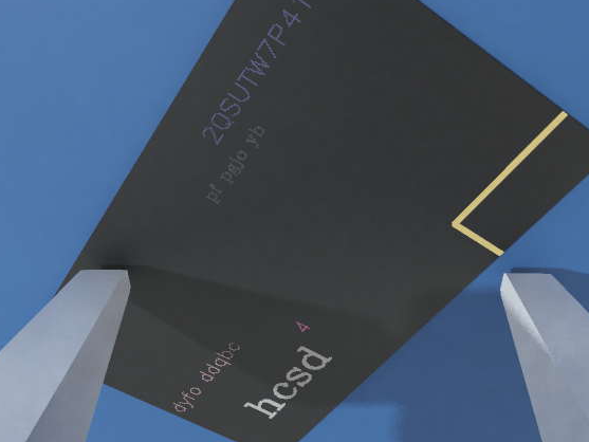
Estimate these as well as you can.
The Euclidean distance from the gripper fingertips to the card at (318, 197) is 14 mm.
